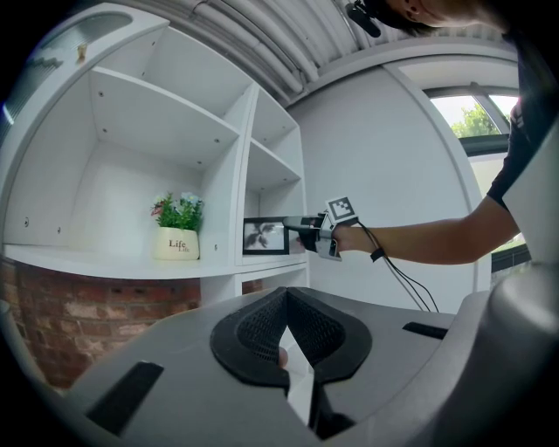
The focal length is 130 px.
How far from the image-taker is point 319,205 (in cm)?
83.2

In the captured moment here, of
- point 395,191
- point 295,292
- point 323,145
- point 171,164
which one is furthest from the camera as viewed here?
point 323,145

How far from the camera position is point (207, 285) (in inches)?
12.52

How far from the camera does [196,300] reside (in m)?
0.399

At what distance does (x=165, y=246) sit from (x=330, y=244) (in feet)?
1.302

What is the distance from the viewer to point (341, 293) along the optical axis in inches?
26.44

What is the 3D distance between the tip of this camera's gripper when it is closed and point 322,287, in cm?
75.3

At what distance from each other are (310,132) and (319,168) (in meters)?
0.371

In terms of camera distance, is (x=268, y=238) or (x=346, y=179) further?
(x=346, y=179)

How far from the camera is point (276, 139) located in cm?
63.8

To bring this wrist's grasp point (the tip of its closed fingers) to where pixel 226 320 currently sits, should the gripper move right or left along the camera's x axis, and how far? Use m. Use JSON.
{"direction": "left", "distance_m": 0.039}

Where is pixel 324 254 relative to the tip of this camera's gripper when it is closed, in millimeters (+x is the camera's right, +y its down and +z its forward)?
(94, 24, 204)

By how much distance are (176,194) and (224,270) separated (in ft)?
1.057

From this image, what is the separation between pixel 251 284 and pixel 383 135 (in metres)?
1.153

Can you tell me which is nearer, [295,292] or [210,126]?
[295,292]

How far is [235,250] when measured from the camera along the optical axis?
245 millimetres

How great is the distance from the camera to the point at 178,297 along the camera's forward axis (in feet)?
1.165

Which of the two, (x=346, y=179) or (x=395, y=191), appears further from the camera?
(x=346, y=179)

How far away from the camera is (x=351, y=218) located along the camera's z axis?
0.963 ft

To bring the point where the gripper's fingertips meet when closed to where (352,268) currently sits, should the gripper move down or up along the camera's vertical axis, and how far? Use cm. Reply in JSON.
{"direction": "down", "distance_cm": 19.8}

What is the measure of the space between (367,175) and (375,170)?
0.189 ft

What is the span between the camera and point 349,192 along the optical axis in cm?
72.8

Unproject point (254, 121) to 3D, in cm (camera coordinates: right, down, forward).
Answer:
(-13.4, -47.8, 52.5)

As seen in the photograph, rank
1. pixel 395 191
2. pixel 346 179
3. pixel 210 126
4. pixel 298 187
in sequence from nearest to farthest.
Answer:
pixel 210 126 < pixel 298 187 < pixel 395 191 < pixel 346 179

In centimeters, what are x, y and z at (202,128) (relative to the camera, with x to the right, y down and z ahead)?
(-19.3, -22.6, 24.6)

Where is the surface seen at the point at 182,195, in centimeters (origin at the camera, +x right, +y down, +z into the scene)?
(-25.8, -7.3, 29.0)

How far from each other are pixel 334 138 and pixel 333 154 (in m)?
0.145
